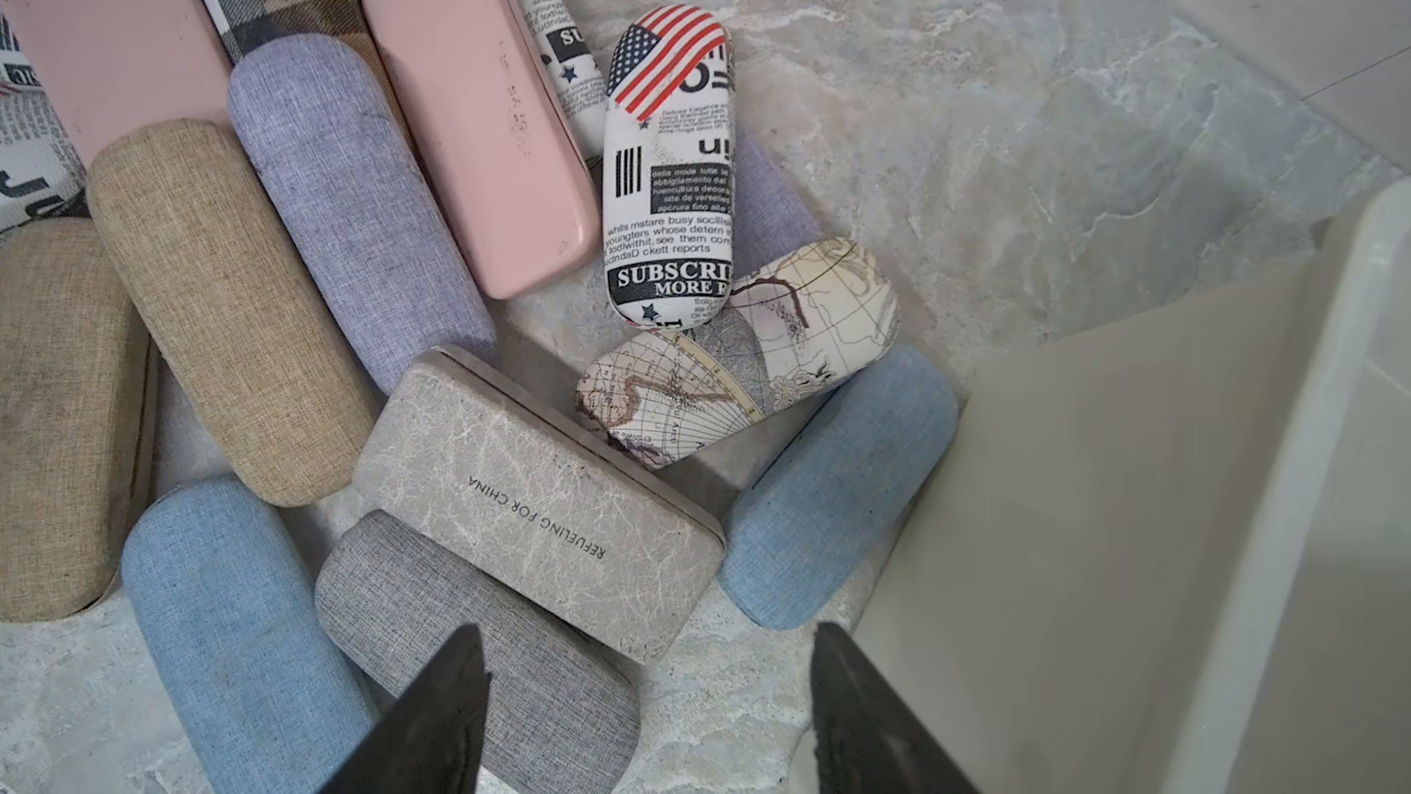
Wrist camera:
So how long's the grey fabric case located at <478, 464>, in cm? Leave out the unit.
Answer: 15.7
